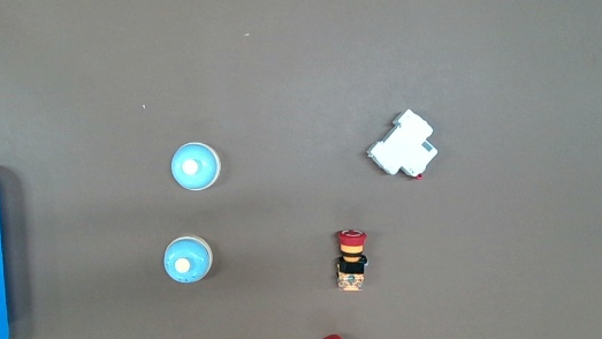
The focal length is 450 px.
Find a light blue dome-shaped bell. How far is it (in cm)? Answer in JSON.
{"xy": [195, 164], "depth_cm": 55.9}
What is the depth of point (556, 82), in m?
0.589
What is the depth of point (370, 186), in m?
0.606
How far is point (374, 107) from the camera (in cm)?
59.4
